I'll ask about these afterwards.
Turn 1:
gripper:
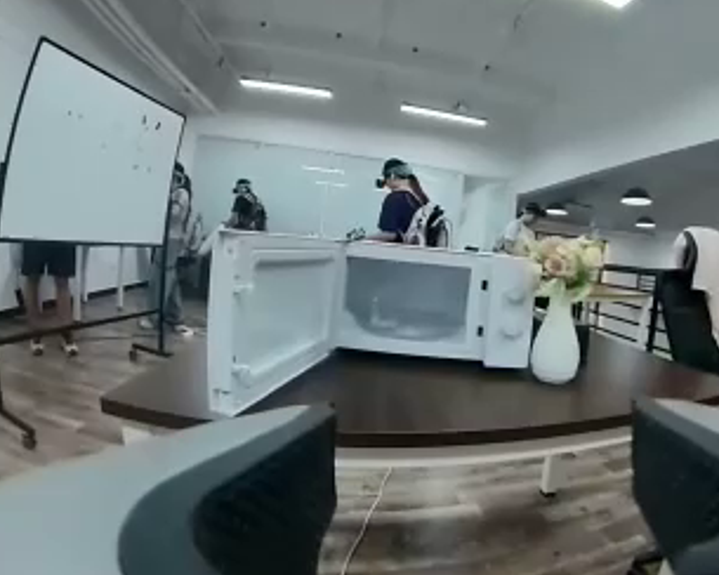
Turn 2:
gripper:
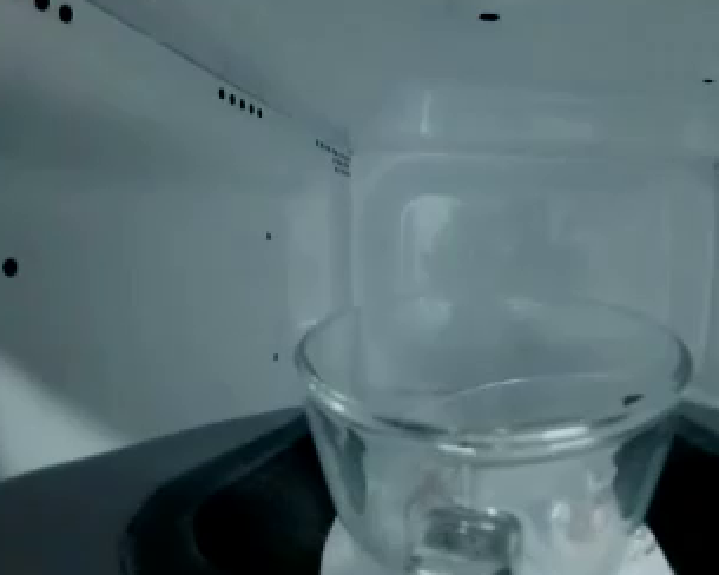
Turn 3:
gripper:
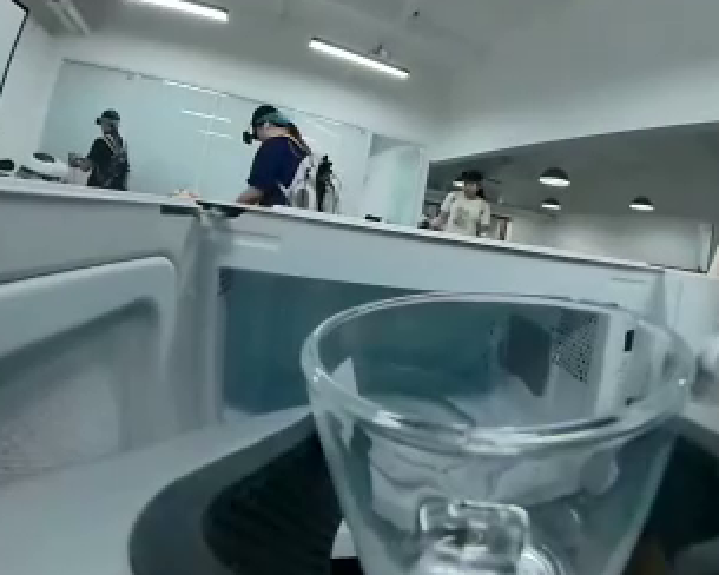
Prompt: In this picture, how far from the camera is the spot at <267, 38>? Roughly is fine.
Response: 4.5 metres

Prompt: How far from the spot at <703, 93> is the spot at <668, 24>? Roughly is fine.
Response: 0.8 metres

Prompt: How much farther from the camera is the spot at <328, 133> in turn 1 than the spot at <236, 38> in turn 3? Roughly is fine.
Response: 1.2 metres

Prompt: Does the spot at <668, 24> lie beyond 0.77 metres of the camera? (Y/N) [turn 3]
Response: Y

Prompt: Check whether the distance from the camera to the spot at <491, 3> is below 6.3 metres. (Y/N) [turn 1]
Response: Y

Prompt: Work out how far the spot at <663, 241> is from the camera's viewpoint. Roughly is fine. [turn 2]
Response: 0.2 metres

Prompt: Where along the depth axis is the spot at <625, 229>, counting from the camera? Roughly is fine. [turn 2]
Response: 0.2 metres

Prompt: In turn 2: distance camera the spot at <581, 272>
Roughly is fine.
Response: 0.2 metres

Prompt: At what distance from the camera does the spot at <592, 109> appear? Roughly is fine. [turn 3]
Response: 2.8 metres

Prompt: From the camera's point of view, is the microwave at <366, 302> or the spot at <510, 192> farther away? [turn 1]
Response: the spot at <510, 192>

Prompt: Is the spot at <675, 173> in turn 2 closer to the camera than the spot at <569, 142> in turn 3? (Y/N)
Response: Y

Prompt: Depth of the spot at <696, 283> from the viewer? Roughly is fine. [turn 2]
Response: 0.2 metres

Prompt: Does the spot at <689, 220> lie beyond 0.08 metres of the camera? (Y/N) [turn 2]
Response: Y

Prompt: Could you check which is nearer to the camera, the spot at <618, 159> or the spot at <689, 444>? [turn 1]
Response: the spot at <689, 444>

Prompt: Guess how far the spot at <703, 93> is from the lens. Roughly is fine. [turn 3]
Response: 1.7 metres

